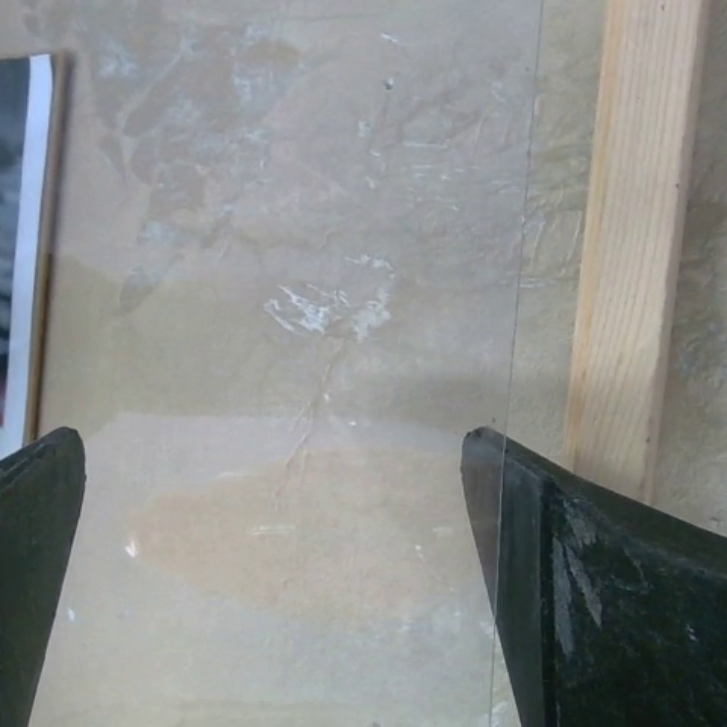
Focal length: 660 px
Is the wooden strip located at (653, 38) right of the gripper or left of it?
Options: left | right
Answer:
right
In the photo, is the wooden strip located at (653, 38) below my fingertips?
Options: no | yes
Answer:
no
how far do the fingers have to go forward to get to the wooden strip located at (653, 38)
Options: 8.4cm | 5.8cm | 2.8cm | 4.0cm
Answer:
5.8cm
